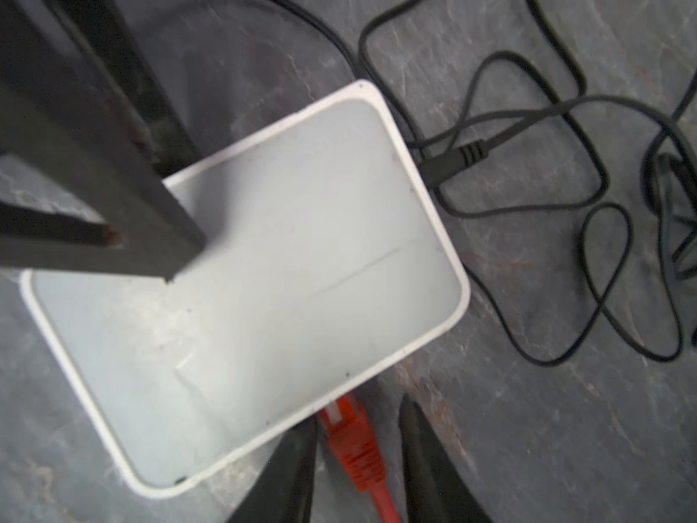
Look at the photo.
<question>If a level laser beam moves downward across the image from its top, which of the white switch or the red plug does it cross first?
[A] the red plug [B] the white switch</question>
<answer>[B]</answer>
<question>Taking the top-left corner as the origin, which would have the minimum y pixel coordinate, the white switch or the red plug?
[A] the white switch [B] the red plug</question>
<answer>[A]</answer>
